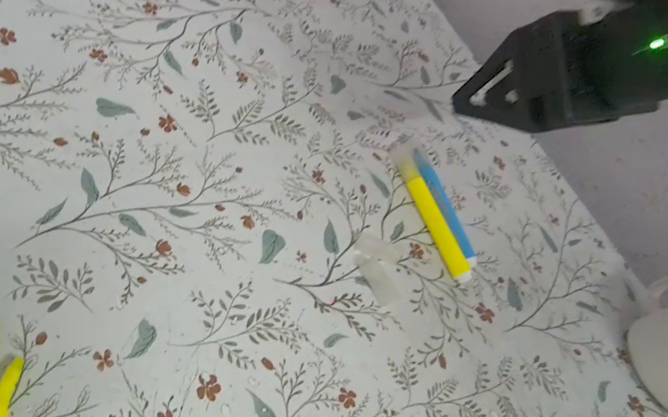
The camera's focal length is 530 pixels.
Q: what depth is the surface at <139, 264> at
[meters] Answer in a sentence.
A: The camera is separated from the surface at <139, 264> by 0.320 meters.
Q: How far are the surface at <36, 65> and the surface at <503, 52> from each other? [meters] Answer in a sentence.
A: A straight line from the surface at <36, 65> to the surface at <503, 52> would be 0.331 meters long.
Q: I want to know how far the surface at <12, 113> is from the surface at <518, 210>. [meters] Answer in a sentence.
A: Taking depth into account, the surface at <12, 113> and the surface at <518, 210> are 0.488 meters apart.
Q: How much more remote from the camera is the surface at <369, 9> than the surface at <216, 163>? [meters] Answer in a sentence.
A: How much farther the surface at <369, 9> is than the surface at <216, 163> from the camera: 0.249 meters.
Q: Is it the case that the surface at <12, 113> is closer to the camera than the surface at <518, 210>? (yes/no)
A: Yes.
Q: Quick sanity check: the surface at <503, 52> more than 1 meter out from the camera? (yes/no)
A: No.
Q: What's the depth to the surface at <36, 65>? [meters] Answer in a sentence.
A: The range from the camera to the surface at <36, 65> is 0.345 meters.
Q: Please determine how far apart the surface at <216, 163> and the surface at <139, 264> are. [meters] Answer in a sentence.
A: The straight-line distance between the surface at <216, 163> and the surface at <139, 264> is 0.109 meters.
